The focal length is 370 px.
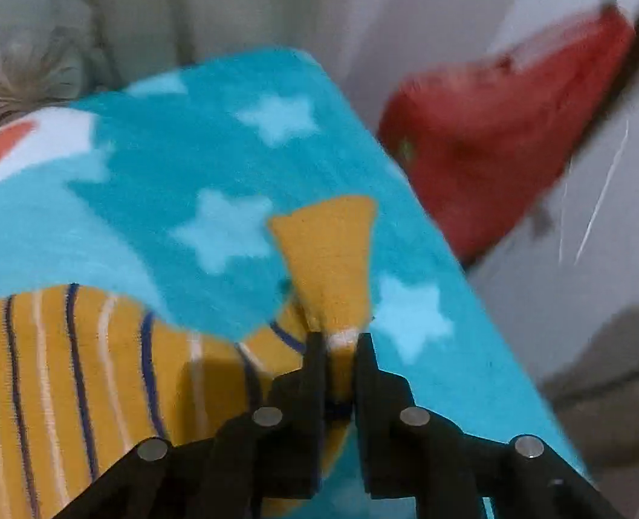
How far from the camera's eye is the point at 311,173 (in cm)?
23.8

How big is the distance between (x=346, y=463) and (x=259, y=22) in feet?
1.109

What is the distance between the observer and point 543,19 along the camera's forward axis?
46.1 cm

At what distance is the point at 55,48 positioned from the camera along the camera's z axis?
7.57 inches

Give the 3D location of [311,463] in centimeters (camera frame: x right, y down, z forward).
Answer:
(-0.2, 4.1, 6.6)

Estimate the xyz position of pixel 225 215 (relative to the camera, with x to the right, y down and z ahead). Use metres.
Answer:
(-0.054, -0.025, 0.209)

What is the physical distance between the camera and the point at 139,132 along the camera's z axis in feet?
0.742

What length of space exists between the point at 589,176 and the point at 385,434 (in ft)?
2.189

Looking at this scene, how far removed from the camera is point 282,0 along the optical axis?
0.270m

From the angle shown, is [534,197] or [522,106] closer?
[522,106]

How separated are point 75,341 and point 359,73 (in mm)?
525

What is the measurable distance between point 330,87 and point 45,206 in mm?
238

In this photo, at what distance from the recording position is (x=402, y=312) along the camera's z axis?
0.698ft

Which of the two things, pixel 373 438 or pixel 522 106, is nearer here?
pixel 373 438

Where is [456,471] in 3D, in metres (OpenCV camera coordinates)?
(0.024, 0.038, 0.055)

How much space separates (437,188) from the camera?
16.56 inches

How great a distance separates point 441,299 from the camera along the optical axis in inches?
8.80

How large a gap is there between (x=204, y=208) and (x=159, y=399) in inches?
4.54

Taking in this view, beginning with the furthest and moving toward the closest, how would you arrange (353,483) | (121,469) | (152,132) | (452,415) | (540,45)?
(540,45) > (152,132) > (452,415) > (353,483) > (121,469)

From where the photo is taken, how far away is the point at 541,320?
0.736m

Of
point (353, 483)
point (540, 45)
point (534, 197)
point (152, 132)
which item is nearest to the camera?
point (353, 483)

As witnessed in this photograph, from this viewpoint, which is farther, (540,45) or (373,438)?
(540,45)

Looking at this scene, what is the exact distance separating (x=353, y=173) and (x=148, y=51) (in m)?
0.199
